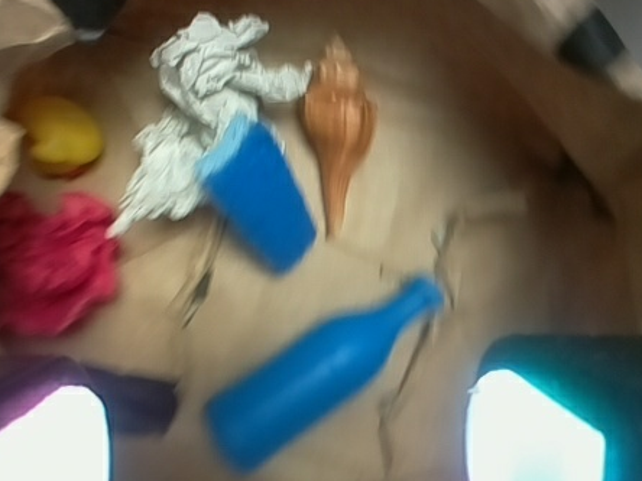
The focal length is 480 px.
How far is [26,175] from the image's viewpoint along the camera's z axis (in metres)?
0.180

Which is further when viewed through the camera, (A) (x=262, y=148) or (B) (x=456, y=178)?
(B) (x=456, y=178)

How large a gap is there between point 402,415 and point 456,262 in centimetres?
7.3

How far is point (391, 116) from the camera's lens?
22.7 cm

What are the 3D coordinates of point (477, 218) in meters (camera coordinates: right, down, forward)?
(0.073, -0.010, 0.231)

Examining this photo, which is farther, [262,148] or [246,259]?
[246,259]

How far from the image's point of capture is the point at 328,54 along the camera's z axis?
7.95 inches

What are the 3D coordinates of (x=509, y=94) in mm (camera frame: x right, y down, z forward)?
(84, -65, 216)

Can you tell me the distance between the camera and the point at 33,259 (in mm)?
163

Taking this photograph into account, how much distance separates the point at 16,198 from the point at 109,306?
6.2cm

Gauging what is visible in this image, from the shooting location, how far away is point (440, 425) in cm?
22.1

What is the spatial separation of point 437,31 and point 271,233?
0.364 feet

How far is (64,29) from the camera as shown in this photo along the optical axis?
120 mm

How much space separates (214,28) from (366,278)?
12.5 centimetres

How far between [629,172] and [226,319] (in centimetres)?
16.6

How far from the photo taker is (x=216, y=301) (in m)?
0.210

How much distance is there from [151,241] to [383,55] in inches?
5.31

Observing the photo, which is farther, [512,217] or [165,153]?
[512,217]

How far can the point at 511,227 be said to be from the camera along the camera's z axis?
9.09 inches

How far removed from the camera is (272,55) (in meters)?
0.202

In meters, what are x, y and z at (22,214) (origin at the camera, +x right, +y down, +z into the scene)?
(-0.109, -0.009, 0.162)
